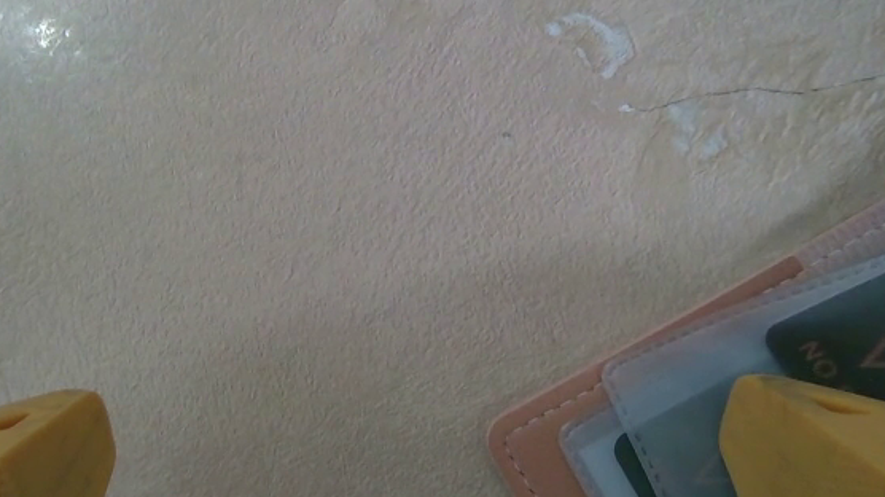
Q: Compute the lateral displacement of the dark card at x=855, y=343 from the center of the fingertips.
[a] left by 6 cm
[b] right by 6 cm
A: b
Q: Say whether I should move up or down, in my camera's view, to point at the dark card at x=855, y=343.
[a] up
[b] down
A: a
